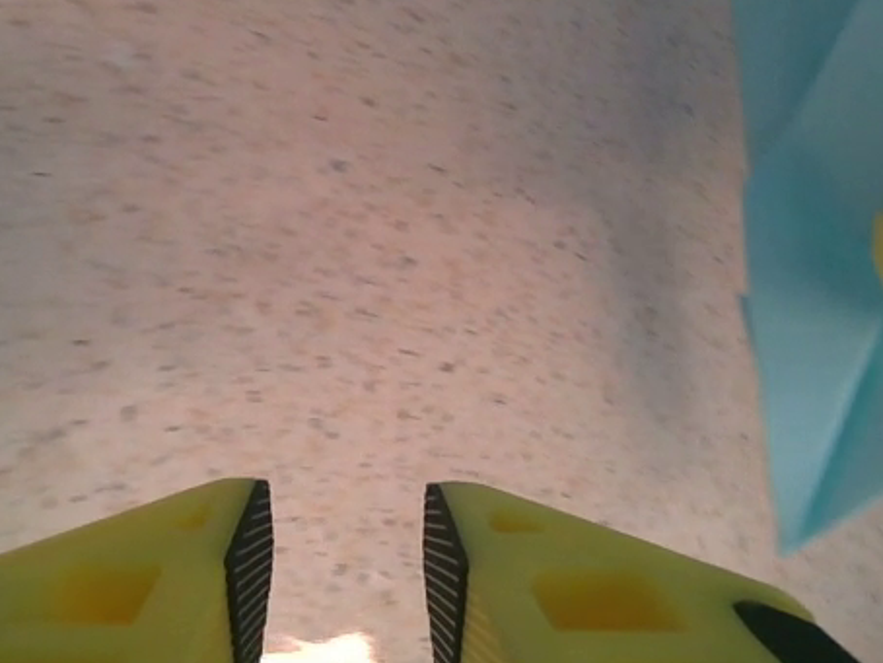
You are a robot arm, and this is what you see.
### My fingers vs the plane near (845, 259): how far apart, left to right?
144mm to the right

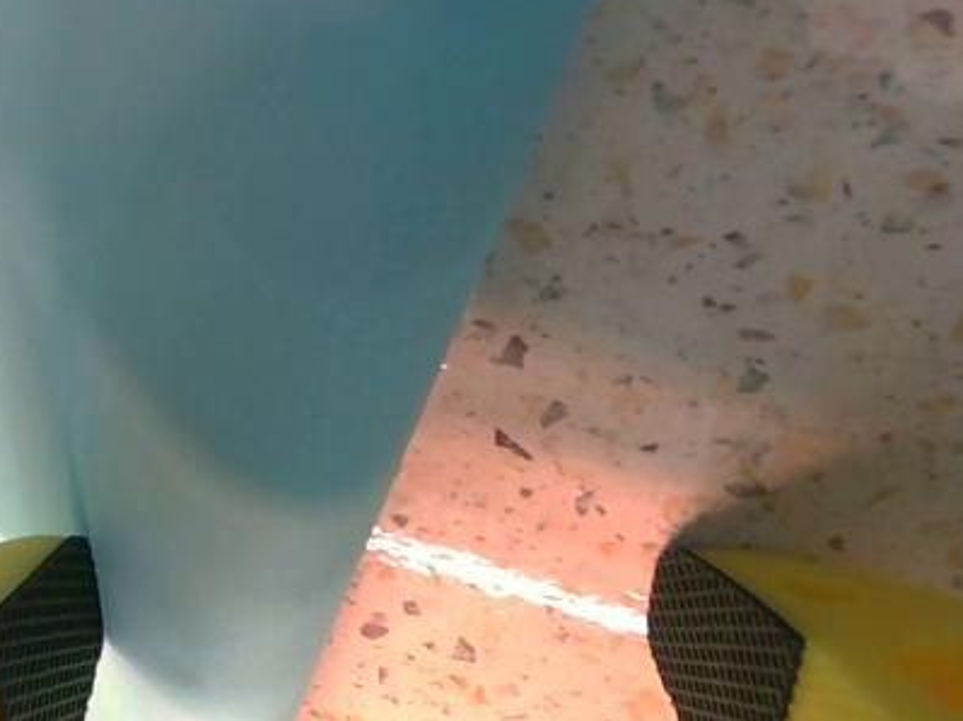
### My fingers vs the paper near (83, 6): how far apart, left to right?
24mm to the left

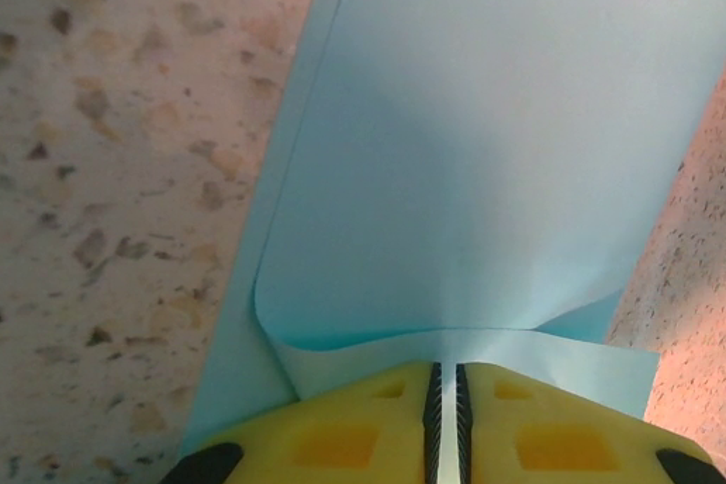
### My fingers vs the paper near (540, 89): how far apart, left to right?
15mm to the right

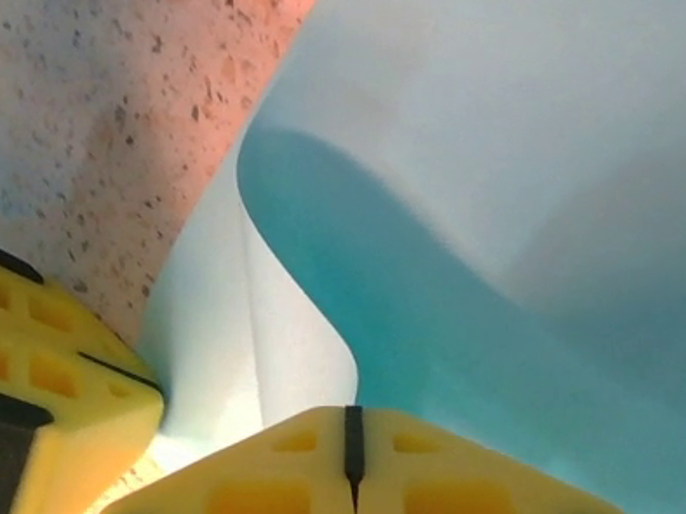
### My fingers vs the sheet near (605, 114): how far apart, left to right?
37mm to the right

